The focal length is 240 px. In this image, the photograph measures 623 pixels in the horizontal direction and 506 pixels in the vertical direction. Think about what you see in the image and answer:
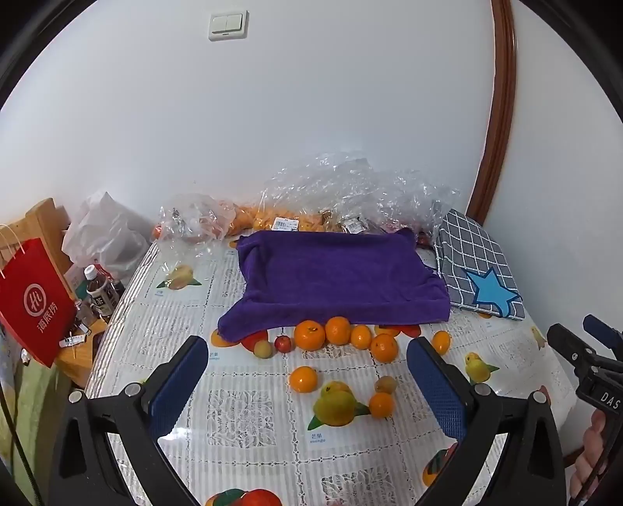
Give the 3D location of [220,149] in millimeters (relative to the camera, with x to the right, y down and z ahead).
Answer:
(-216, -296, 511)

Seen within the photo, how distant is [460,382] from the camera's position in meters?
0.068

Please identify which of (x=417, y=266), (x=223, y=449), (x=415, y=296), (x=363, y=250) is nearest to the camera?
(x=223, y=449)

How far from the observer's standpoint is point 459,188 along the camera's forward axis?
2.125 ft

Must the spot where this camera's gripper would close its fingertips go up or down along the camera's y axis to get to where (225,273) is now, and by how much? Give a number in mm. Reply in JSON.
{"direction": "up", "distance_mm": 27}

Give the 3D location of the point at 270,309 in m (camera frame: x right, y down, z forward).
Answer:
(-0.052, 0.056, 0.329)

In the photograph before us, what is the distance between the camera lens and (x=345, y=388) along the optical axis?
0.903 ft

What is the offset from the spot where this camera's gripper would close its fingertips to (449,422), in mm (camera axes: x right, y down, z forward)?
(51, 20, -69)

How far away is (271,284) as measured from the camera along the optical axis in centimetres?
40.9

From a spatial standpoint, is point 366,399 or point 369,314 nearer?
point 366,399

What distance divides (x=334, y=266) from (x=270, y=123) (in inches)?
14.70

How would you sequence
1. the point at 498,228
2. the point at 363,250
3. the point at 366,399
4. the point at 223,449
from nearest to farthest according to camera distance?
the point at 223,449 < the point at 366,399 < the point at 363,250 < the point at 498,228

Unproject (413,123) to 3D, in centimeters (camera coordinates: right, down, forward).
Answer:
(28.9, -39.7, 51.7)

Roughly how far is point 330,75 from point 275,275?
48.7 cm

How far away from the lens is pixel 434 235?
0.512 metres

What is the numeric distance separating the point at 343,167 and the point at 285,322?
0.417m

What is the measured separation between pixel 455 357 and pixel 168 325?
0.459 m

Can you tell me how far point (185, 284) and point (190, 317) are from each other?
8.1 cm

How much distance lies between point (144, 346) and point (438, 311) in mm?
471

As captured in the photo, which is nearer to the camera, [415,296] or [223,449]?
[223,449]

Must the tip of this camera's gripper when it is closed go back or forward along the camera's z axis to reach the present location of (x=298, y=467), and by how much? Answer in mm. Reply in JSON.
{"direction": "forward", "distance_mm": 61}

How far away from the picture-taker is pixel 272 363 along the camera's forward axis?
297 mm

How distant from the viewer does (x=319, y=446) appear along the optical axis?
0.699 ft

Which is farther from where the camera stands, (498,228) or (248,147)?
(498,228)

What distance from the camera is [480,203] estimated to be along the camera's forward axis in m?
0.637

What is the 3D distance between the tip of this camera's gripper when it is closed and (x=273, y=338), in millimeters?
216

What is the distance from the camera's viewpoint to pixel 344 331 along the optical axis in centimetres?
31.9
